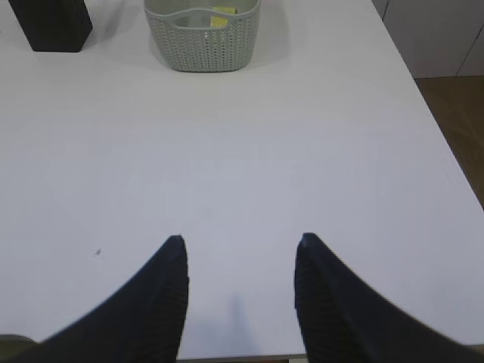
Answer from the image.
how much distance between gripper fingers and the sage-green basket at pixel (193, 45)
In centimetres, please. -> I'd put it at 41.3 centimetres.
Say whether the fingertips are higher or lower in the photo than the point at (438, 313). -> In the photo, the fingertips appear higher than the point at (438, 313).
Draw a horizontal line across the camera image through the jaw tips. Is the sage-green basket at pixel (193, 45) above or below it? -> In the camera image, the sage-green basket at pixel (193, 45) is above the jaw tips.
